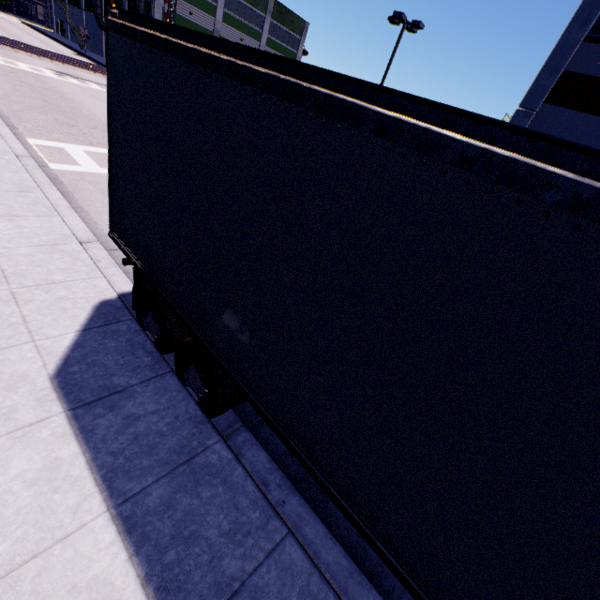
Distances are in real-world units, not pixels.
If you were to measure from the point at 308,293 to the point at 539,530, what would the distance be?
1866 mm

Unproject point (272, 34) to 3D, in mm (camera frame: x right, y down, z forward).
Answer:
(-4310, -41418, 46750)

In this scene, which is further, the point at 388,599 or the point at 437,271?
the point at 388,599

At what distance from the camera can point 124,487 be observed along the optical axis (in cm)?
298

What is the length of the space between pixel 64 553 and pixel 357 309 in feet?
10.3

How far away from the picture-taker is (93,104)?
59.4ft

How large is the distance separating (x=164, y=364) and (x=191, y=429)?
44.0 inches

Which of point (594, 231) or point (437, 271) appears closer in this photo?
point (594, 231)

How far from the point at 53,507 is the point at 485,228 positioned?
4011mm

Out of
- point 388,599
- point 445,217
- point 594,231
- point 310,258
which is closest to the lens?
point 594,231

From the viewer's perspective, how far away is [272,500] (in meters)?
3.30

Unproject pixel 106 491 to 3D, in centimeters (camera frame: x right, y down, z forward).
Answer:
(-188, 186, 291)

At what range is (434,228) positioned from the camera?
1600 millimetres

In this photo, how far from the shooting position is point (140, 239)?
4.09 meters

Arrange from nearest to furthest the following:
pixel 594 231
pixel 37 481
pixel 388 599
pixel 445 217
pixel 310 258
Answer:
1. pixel 594 231
2. pixel 445 217
3. pixel 310 258
4. pixel 37 481
5. pixel 388 599

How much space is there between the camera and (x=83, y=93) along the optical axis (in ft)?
65.6

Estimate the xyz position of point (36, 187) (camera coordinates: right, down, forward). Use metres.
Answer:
(-6.36, -2.70, 7.23)

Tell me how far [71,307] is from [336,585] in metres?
4.96

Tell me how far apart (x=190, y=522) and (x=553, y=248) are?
3.61 m

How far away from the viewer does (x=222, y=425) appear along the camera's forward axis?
3820 millimetres

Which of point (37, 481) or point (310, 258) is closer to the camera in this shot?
point (310, 258)

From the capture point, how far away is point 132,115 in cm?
350

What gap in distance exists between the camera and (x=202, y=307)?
3.38m
